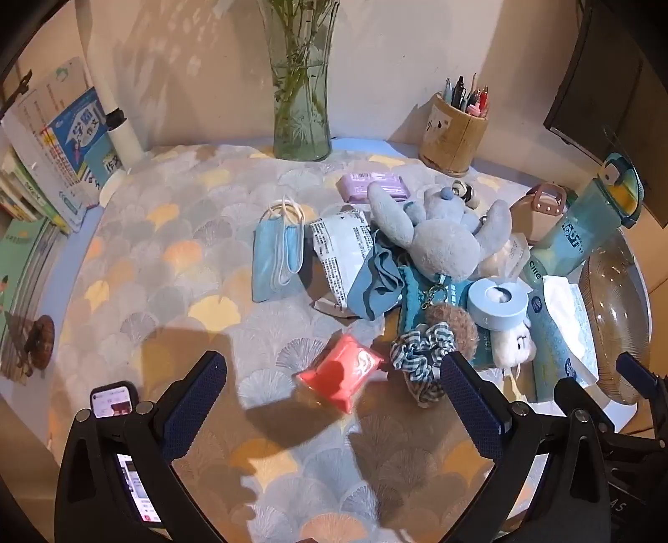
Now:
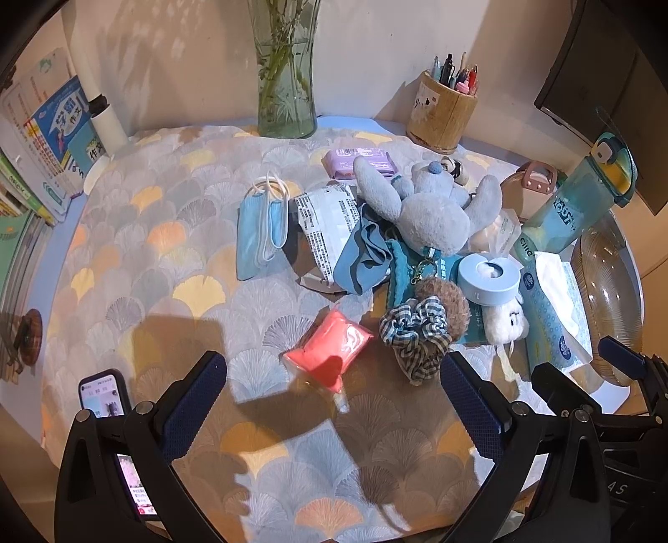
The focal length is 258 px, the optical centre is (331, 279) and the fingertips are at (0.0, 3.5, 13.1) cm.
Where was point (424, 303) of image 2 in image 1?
[433, 329]
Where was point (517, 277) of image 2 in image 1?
[525, 301]
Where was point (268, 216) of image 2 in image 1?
[284, 241]
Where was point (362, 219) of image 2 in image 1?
[376, 246]
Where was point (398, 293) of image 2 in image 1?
[409, 319]
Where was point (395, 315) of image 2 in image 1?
[405, 340]
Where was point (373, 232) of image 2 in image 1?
[385, 259]
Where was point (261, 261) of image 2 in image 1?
[276, 285]
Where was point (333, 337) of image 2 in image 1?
[345, 360]
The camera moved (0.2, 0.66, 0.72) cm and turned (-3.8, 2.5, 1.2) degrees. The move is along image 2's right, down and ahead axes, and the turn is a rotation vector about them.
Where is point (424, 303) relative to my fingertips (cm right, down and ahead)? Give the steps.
Match in image 1: (433, 329)
Lens distortion: small
With the camera's turn undone = (433, 329) rotated by (3.8, -2.5, -1.2) degrees = (420, 309)
Shift in y = 309 − 303 = 6 px, too small to triangulate
Estimated depth ≈ 19.4 cm
Right of the camera ≈ 7.4 cm
Down from the camera ≈ 1.9 cm
From the fingertips = (right, down, depth) − fingertips = (7.4, 1.9, 19.4) − (0.0, 3.5, 13.1) = (7.4, -1.6, 6.3) cm
Between the fingers? no
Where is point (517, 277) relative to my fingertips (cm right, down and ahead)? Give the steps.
Match in image 1: (525, 301)
Lens distortion: too large to triangulate
Estimated depth ≈ 20.0 cm
Right of the camera ≈ 17.9 cm
Down from the camera ≈ -0.2 cm
From the fingertips = (right, down, depth) − fingertips = (17.9, -0.2, 20.0) − (0.0, 3.5, 13.1) = (17.9, -3.7, 6.9) cm
Between the fingers? no
